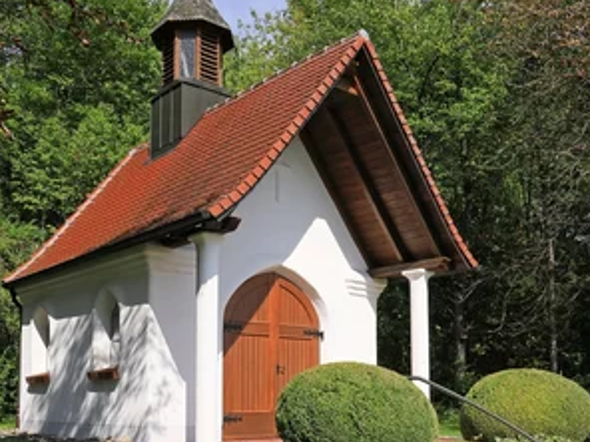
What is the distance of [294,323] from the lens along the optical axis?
13527 mm

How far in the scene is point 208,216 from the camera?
10355mm

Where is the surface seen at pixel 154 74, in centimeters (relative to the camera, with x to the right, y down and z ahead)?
(-519, -541, 3002)

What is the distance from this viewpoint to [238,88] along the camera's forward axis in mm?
29436

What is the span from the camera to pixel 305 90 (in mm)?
12302

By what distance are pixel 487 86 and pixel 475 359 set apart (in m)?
9.75

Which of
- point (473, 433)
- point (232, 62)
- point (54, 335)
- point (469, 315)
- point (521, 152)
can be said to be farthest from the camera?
point (232, 62)

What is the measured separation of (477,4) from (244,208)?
50.2ft

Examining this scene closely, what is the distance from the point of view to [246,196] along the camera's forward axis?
38.3ft

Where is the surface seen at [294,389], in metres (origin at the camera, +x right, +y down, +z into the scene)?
(-0.02, 1.93, 9.42)

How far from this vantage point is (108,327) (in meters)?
13.6

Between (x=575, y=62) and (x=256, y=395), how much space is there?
1076 centimetres

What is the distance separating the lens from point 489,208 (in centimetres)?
2721

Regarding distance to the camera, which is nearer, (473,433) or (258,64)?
(473,433)

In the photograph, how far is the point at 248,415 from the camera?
1257 centimetres

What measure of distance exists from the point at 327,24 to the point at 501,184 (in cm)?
737

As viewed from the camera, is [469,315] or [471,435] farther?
[469,315]

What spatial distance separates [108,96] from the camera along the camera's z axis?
29098 millimetres

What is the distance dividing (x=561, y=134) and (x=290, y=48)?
11.6 m

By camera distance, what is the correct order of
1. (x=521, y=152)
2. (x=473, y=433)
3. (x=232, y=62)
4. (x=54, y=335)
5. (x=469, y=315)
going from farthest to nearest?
1. (x=232, y=62)
2. (x=469, y=315)
3. (x=521, y=152)
4. (x=54, y=335)
5. (x=473, y=433)

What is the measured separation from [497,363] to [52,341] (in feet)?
58.1

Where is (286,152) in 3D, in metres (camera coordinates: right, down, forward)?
(-0.15, -1.13, 13.42)

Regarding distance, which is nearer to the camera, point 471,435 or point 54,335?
point 471,435
